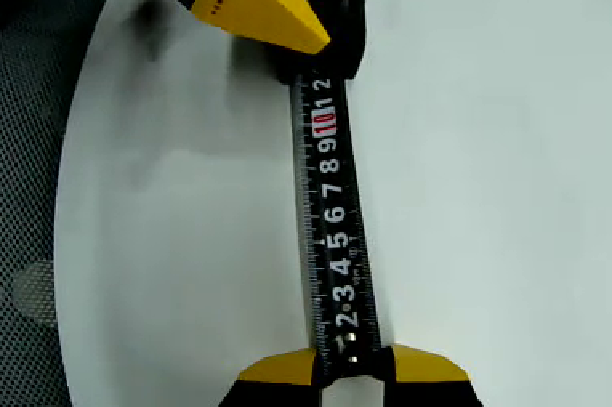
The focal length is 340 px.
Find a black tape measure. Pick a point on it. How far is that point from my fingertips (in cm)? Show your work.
Where the fingertips would meet: at (362, 333), depth ~ 12.5 cm
Black tape measure: at (334, 242), depth ~ 11.7 cm
Forward = object depth - fingertip depth = 11.7 - 12.5 = -0.8 cm
Right of the fingertips ~ -1.0 cm
Down from the fingertips ~ -3.9 cm
Total distance = sqrt(forward**2 + right**2 + down**2) = sqrt((-0.8)**2 + (-1.0)**2 + (-3.9)**2) = 4.1 cm
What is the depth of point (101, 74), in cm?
16.4
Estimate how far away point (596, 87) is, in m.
0.17
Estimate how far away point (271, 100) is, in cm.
15.8
